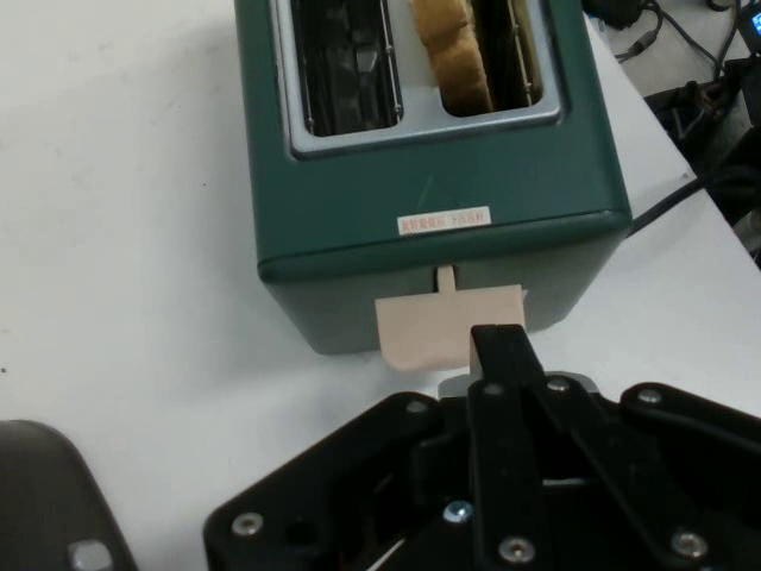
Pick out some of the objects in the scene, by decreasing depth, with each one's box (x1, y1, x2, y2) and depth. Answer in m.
- green toaster: [237, 0, 631, 353], 0.239 m
- bread slice: [413, 0, 493, 117], 0.227 m

